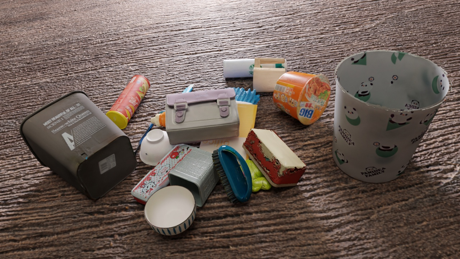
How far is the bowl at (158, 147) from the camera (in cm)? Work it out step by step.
Edge pixels: (166, 132), (140, 159)
Physical size across the view: about 10.7 cm
Apparent size = sqrt((166 - 140)^2 + (159 - 132)^2) = 37 px
Focal length: about 330 px
Distance from the camera = focal length * physical size / apparent size = 330 * 10.7 / 37 = 95.4 cm
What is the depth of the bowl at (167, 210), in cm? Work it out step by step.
Edge pixels: (144, 210), (196, 210)
Physical size across the view: about 11.9 cm
Apparent size = 196 - 144 = 52 px
Distance from the camera = focal length * physical size / apparent size = 330 * 11.9 / 52 = 75.5 cm
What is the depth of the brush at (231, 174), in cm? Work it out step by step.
Edge pixels: (222, 145), (245, 201)
Physical size across the view: about 14.4 cm
Apparent size = sqrt((245 - 222)^2 + (201 - 145)^2) = 61 px
Distance from the camera = focal length * physical size / apparent size = 330 * 14.4 / 61 = 77.9 cm
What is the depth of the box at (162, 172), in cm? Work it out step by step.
Edge pixels: (136, 200), (191, 145)
Physical size across the view: about 19.9 cm
Apparent size = sqrt((191 - 136)^2 + (200 - 145)^2) = 78 px
Distance from the camera = focal length * physical size / apparent size = 330 * 19.9 / 78 = 84.2 cm
